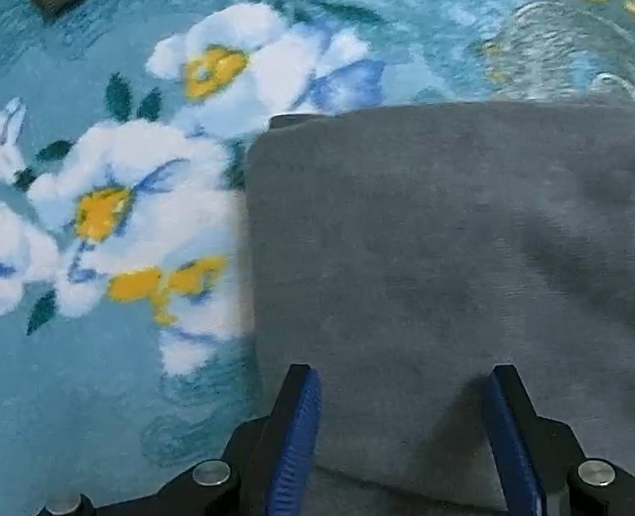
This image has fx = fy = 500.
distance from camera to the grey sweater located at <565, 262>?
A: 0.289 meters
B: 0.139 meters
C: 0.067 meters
B

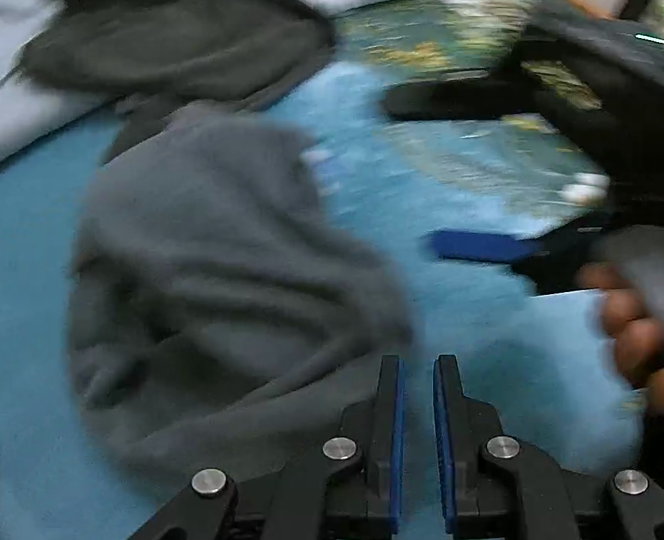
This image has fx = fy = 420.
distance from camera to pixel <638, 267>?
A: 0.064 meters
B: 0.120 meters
B

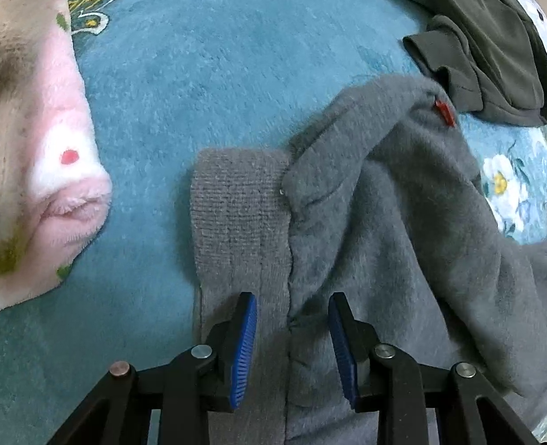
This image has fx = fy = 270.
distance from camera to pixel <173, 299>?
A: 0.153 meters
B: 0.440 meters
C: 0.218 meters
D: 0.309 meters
C

